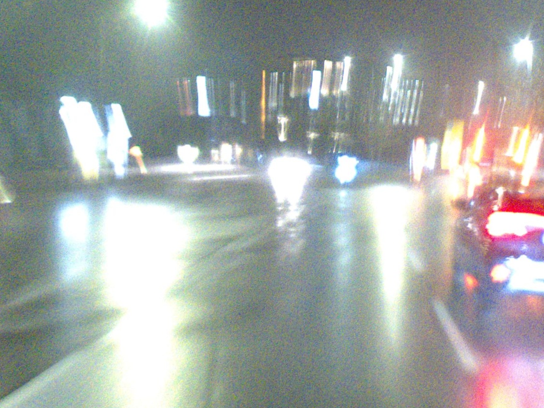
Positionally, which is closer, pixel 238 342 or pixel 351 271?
pixel 238 342

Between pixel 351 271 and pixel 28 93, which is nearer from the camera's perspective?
pixel 351 271

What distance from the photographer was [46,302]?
9412mm

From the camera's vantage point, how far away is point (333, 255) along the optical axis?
14145 mm

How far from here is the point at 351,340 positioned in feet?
23.8

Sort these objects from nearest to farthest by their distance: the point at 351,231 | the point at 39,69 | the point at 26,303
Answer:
the point at 26,303 → the point at 39,69 → the point at 351,231

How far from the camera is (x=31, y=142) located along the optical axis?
62393 mm

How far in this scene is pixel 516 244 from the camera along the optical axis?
24.0 feet

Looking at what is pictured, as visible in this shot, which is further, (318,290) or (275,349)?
(318,290)

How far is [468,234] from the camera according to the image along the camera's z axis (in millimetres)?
7384

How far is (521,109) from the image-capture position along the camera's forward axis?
4192 cm

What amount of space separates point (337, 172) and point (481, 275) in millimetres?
48521

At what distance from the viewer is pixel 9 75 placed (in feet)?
110

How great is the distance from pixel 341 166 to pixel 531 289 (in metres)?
48.6

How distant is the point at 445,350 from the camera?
6.88 meters

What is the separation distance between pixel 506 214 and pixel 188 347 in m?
3.28

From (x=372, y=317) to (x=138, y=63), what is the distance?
39836mm

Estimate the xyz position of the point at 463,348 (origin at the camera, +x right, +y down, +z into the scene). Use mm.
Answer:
(1728, 1244, 6959)

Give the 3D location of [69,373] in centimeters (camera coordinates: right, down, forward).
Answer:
(-152, 122, 613)

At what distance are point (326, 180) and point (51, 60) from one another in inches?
1032

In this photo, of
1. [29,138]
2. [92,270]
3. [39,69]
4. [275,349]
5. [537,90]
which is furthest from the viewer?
[29,138]

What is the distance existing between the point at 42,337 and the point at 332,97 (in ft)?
163

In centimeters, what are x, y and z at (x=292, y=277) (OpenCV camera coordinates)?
(30, 100, 1122)
